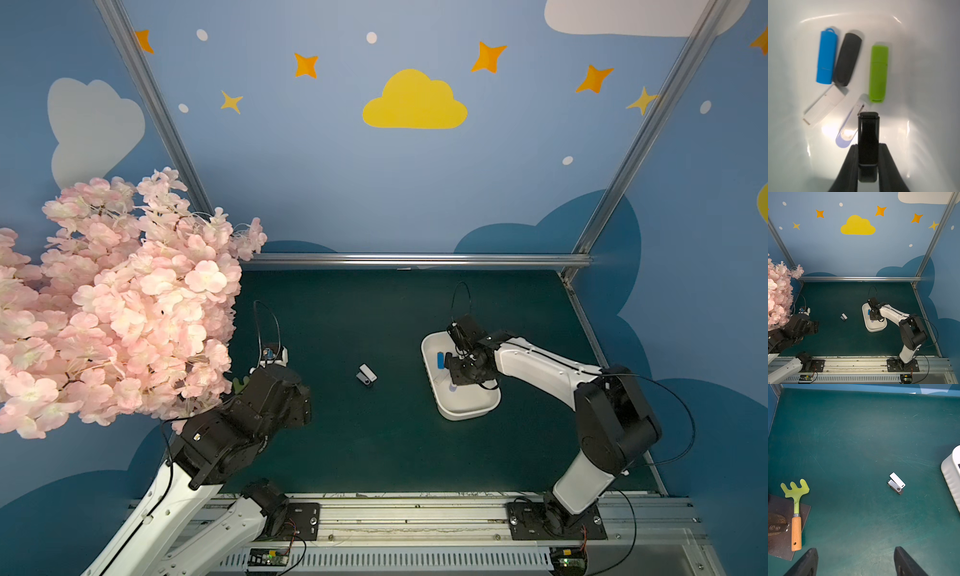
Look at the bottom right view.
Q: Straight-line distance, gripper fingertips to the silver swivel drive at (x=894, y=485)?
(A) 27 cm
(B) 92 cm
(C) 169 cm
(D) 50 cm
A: (A)
